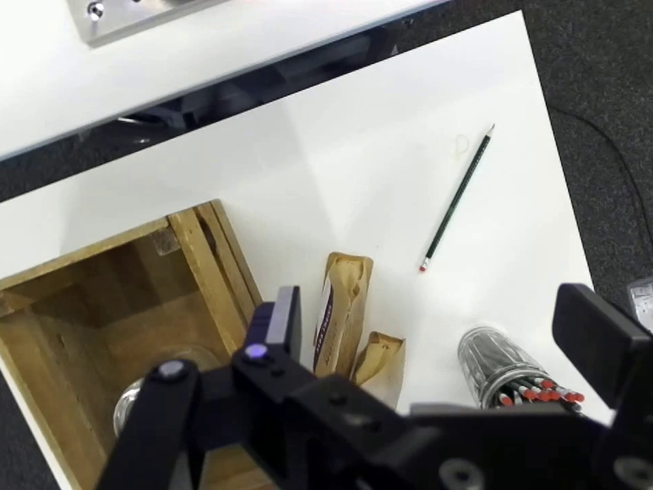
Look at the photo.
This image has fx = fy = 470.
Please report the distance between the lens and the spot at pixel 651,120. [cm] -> 121.4
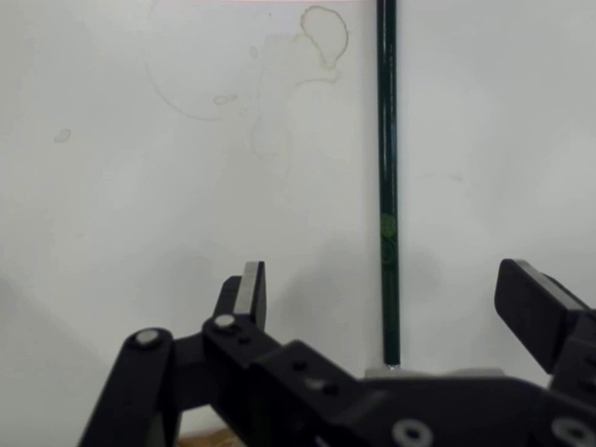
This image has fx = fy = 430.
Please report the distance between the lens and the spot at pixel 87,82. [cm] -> 17.4
